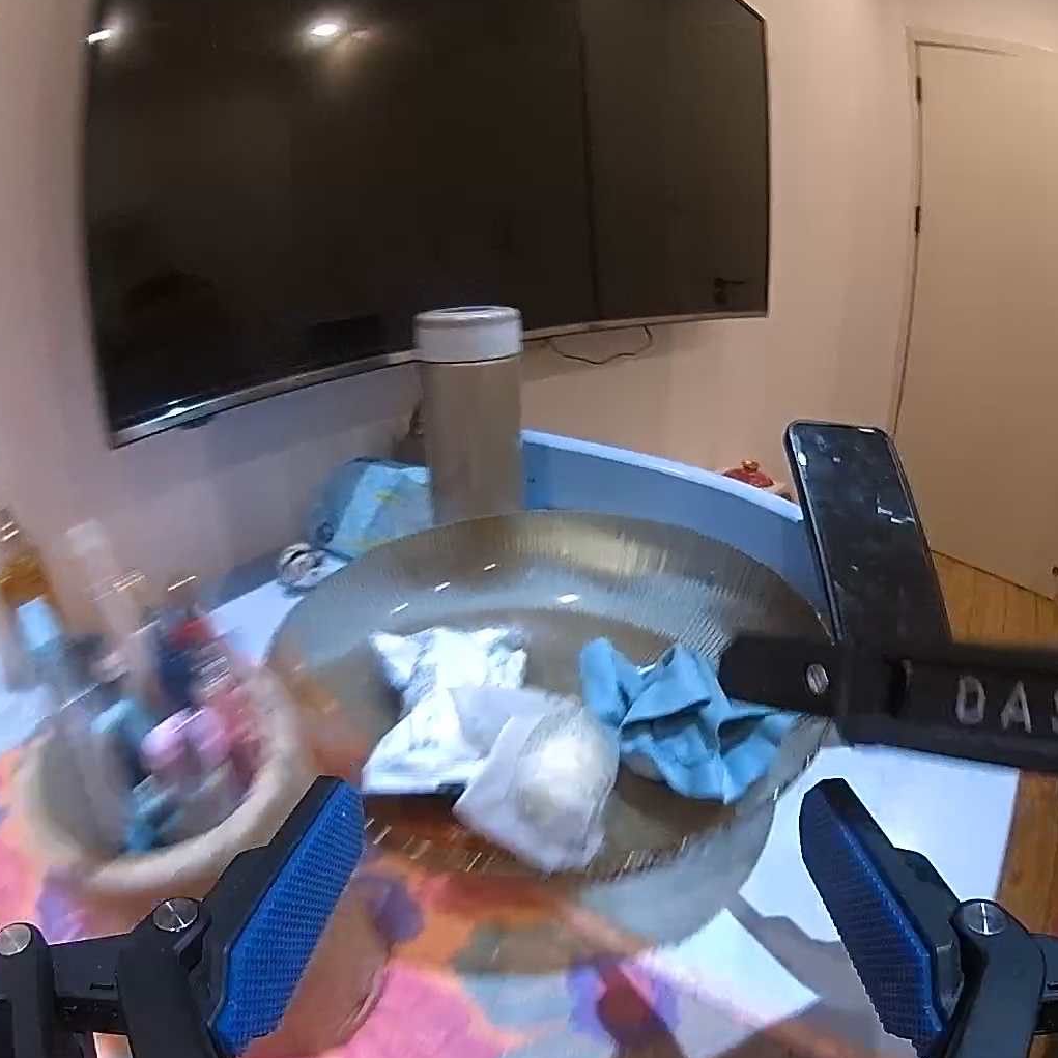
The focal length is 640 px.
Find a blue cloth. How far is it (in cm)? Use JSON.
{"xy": [694, 741], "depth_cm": 28.2}
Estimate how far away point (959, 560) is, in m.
2.218
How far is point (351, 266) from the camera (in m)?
0.392
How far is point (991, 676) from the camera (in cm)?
8.7
